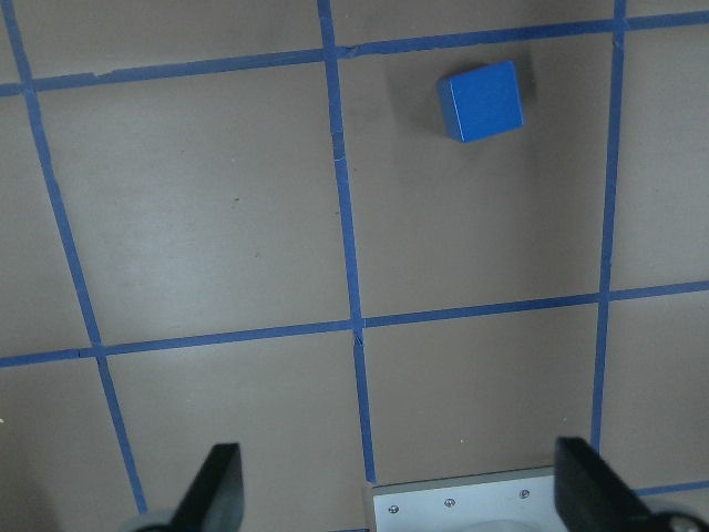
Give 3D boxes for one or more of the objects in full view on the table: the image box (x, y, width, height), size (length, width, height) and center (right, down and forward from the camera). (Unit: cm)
blue cube: [438, 61, 86, 81], [5.4, 4.9, 5.0], [9.6, -13.0, 41.0] cm

